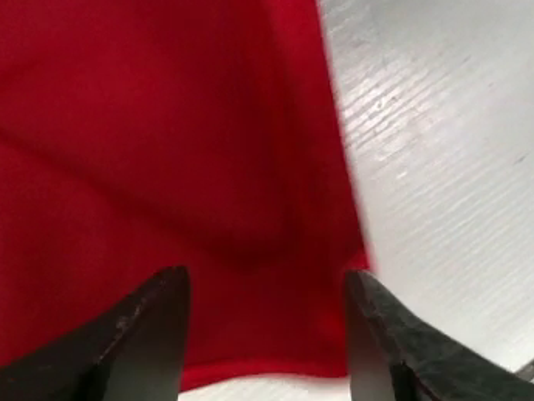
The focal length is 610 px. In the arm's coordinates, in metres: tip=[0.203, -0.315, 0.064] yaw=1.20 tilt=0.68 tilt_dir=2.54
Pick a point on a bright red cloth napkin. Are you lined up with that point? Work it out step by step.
Bright red cloth napkin: at (58, 73)
Where the gripper would land if lowered straight down: (241, 228)
Error right in the image ≈ -0.053 m
Error up in the image ≈ 0.050 m
Image right, in the arm's axes = (cos(yaw), sin(yaw)) = (cos(1.20), sin(1.20)) = (0.362, 0.932)
Image up, in the arm's axes = (-sin(yaw), cos(yaw)) = (-0.932, 0.362)
Move = error right × image right + error up × image up = -0.053 × (0.362, 0.932) + 0.050 × (-0.932, 0.362) = (-0.066, -0.031) m
New position = tip + move = (0.203, -0.315) + (-0.066, -0.031) = (0.137, -0.346) m
Length of the move = √((-0.066)² + (-0.031)²) = 0.073 m
Lined up (within 0.02 m)? 0.073 ≥ 0.02, so no
